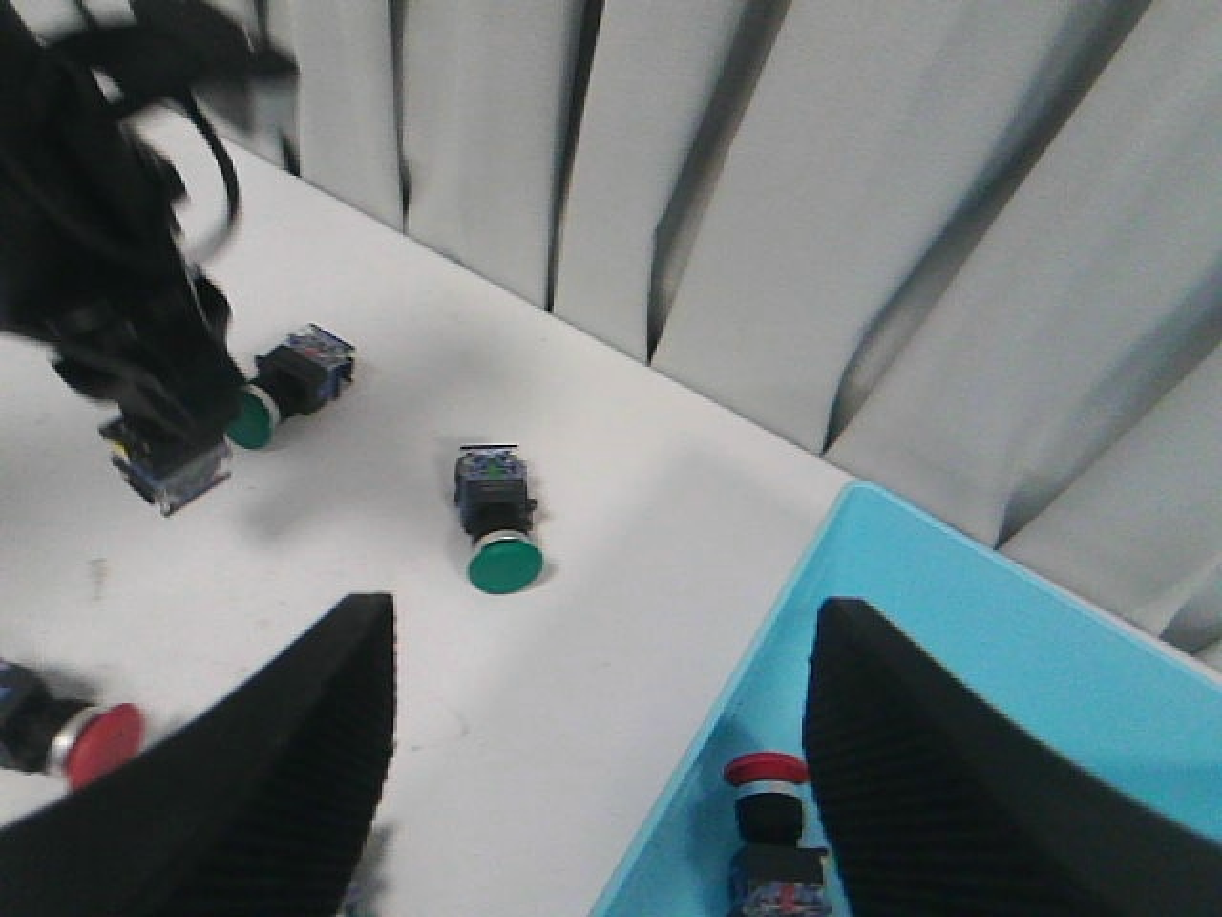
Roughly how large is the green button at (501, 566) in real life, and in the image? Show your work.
Actual size ≈ 3.6 cm
Edges: (468, 566), (541, 566)
Size in the image = 541 - 468 = 73 px
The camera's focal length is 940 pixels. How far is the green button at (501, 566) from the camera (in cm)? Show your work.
Distance from the camera = focal length × actual size / size in the image = 940 × 3.6 / 73 = 46.4 cm
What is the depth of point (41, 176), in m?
0.254
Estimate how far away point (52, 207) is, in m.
0.260
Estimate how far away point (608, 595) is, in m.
0.500
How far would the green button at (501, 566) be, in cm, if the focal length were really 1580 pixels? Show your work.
Distance from the camera = focal length × actual size / size in the image = 1580 × 3.6 / 73 = 77.9 cm
